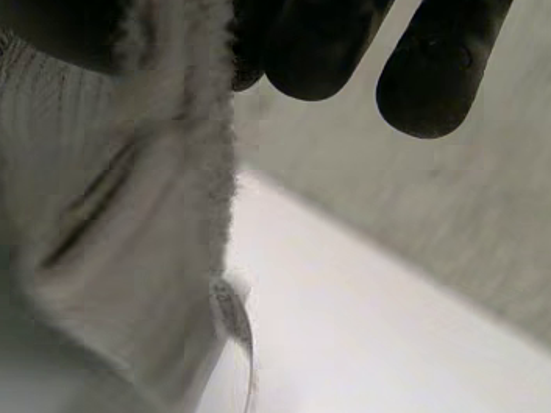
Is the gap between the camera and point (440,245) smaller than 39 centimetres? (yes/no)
no

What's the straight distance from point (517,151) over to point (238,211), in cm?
28.9 centimetres

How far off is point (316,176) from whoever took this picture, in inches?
27.2 inches

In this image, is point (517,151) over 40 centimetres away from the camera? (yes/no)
yes

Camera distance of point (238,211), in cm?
61.6 centimetres

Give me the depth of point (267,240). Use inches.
23.4 inches

